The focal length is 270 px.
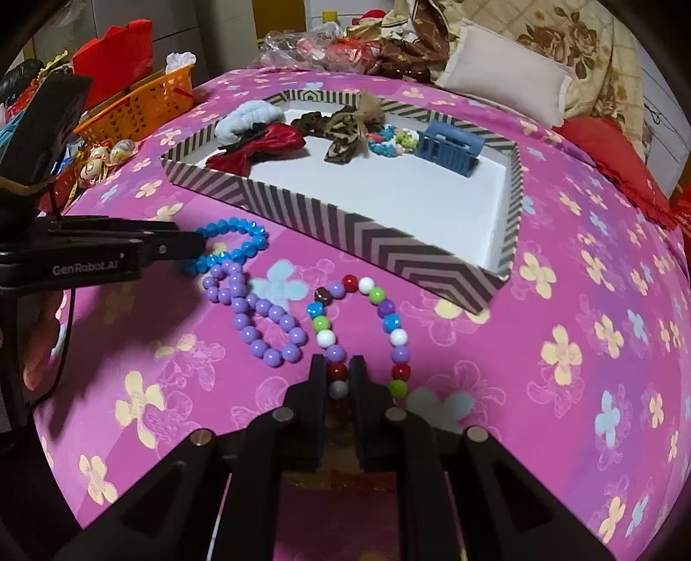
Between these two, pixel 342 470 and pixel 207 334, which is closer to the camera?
pixel 342 470

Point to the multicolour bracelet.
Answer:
(386, 309)

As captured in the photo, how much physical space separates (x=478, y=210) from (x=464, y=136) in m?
0.097

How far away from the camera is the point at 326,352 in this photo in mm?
131

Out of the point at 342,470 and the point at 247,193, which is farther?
the point at 247,193

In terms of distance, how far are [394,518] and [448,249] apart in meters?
0.164

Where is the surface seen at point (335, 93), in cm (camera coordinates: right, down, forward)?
(0.2, -27.1, 27.9)

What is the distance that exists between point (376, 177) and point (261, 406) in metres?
0.198

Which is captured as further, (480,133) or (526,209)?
(480,133)

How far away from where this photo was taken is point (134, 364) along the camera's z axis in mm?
131

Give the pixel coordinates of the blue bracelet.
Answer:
(233,241)

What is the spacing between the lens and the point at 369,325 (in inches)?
5.57

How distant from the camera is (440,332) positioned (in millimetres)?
137

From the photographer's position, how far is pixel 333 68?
0.599 metres

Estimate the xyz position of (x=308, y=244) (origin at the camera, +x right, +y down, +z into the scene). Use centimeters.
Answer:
(-1.7, -3.4, 17.4)

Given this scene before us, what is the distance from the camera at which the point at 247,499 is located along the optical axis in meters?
0.044

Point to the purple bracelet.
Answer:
(258, 319)

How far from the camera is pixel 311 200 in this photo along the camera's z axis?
14.2cm

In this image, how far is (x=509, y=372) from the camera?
0.120 m

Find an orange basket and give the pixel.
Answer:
(143,103)

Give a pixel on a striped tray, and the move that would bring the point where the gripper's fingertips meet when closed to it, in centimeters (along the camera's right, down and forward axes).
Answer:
(388, 250), offset (2.9, -6.1, 1.2)

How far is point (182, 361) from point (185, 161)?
23.5 cm
